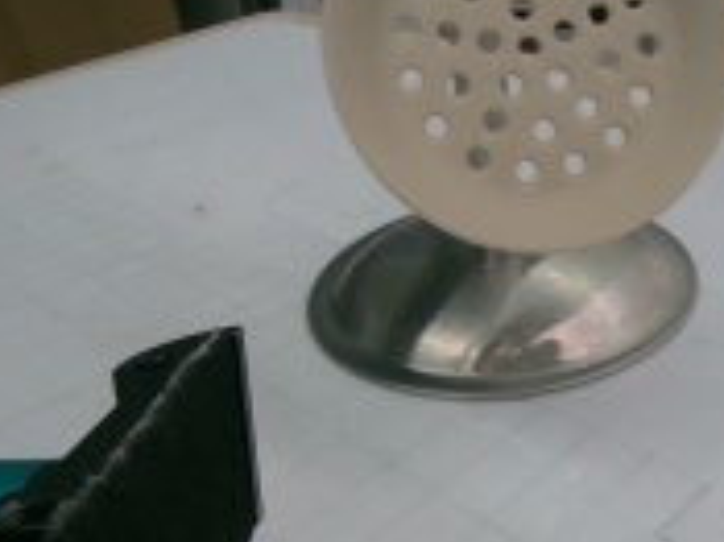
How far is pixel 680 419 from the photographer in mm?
256

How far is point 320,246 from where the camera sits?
397 mm

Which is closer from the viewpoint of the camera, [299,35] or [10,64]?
[299,35]

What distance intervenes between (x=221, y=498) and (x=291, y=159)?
410mm

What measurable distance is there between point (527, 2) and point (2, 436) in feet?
0.71

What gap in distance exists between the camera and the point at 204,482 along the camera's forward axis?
8.8 centimetres

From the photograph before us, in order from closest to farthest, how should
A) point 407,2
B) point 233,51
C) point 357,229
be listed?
1. point 407,2
2. point 357,229
3. point 233,51

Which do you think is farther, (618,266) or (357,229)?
(357,229)

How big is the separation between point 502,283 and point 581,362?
55 millimetres

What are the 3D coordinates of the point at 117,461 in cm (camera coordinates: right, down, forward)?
(-1.9, 1.5, 7.4)

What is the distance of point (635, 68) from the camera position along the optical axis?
276 mm

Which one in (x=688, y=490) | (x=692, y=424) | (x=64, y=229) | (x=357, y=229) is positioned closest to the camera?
(x=688, y=490)

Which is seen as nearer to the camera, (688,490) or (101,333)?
(688,490)

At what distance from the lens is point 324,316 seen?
0.34 metres

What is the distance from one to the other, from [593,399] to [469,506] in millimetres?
58

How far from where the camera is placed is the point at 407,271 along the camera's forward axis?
0.35 meters

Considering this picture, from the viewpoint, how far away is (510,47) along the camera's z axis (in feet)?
0.93

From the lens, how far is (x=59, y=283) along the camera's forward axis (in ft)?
1.32

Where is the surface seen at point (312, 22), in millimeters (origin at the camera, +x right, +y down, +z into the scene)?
(-36, -200, 762)

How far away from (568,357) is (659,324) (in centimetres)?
3.7

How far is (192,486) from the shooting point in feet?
0.28

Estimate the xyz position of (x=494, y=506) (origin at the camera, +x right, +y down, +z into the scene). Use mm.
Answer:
(36, 64, 238)

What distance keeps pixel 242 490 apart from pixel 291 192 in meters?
0.36
